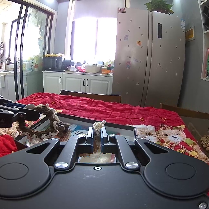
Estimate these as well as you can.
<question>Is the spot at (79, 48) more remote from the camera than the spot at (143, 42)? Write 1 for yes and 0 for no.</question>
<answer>1</answer>
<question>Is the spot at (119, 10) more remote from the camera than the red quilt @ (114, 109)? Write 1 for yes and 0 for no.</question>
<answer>1</answer>
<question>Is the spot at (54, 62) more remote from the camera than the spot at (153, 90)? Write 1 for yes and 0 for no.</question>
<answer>1</answer>
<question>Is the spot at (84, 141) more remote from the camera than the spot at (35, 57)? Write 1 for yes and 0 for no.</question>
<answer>0</answer>
